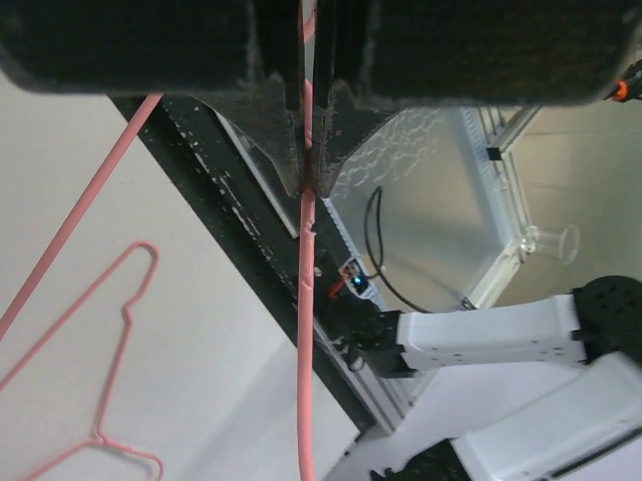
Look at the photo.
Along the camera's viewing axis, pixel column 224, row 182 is 51.7 cm out.
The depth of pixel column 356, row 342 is 56.7 cm.
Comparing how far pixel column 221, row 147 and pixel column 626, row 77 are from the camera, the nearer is pixel column 221, row 147.
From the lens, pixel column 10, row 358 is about 40.5 cm away.
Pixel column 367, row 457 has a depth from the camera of 80.2 cm.
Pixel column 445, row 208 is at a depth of 81.0 cm.
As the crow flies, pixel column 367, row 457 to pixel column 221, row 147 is 62.5 cm.
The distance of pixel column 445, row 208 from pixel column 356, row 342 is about 36.0 cm.
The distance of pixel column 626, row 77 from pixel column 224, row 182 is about 66.6 cm.
